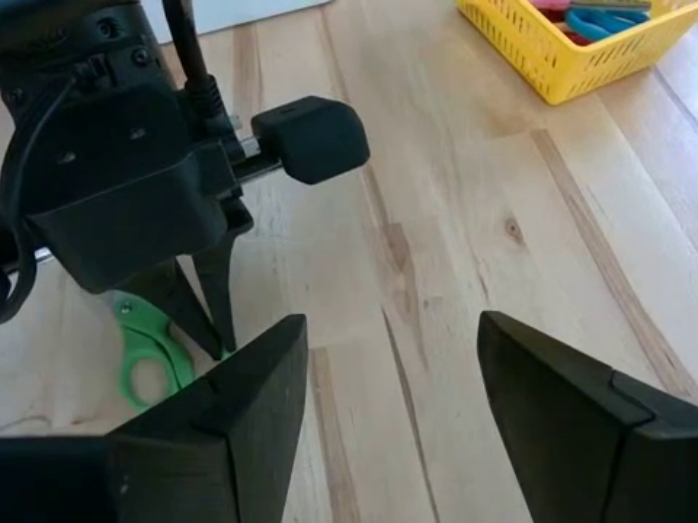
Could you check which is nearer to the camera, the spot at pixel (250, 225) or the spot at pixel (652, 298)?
spot at pixel (250, 225)
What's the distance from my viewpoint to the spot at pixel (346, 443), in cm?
22.3
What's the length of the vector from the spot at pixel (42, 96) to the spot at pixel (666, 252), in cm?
29.5
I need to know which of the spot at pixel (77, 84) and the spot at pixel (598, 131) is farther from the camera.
spot at pixel (598, 131)
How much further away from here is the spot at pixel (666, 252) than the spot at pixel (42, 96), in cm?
11.0
